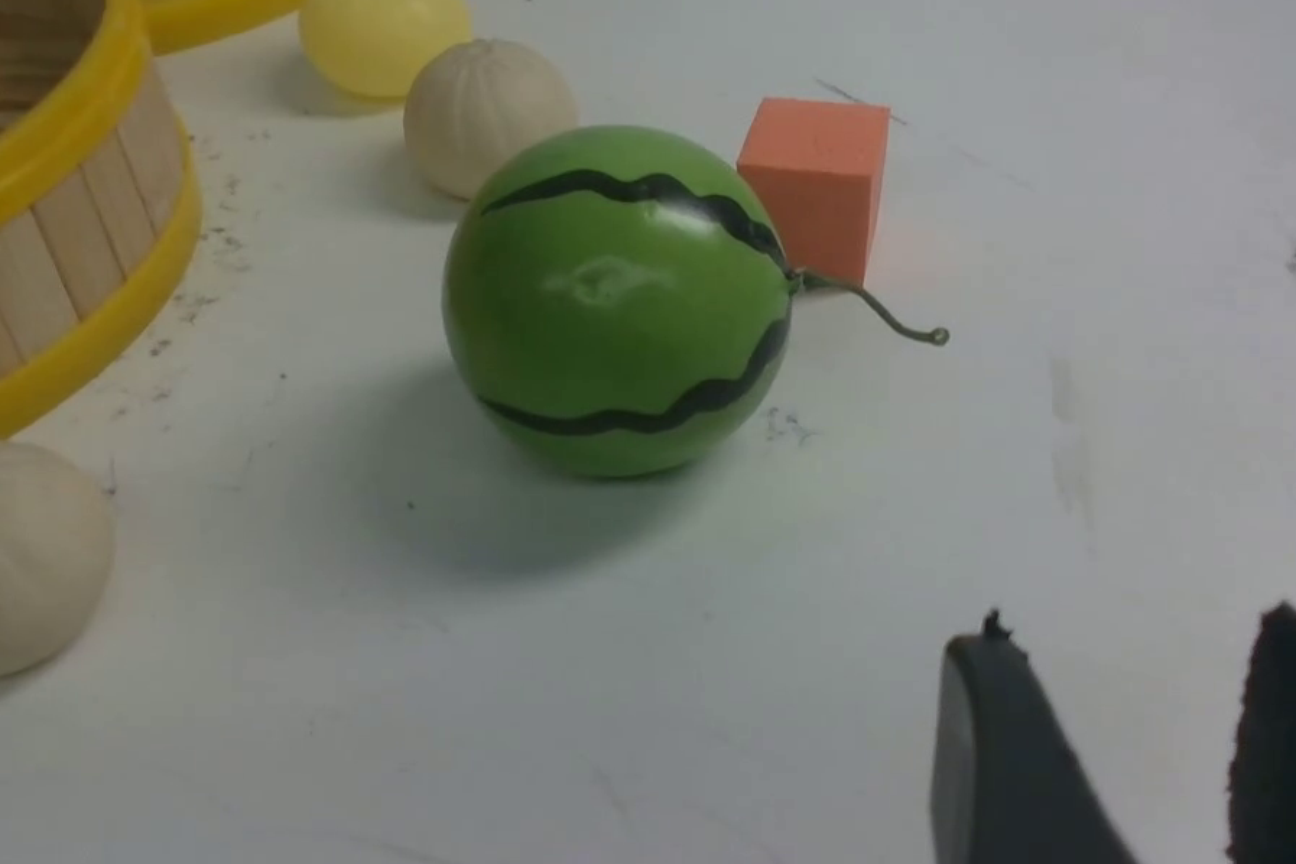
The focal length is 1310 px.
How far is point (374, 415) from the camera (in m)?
0.319
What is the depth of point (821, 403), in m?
0.310
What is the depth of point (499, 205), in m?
0.260
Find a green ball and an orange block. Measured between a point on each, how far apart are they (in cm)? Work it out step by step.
Green ball: at (619, 281), depth ≈ 24.7 cm
Orange block: at (811, 162), depth ≈ 31.8 cm
Gap in the image plane ≈ 5.9 cm
Depth gap = 31.8 − 24.7 = 7.1 cm
Straight-line distance = √(gap in the image plane² + depth gap²) = √(5.9² + 7.1²) = 9.2 cm
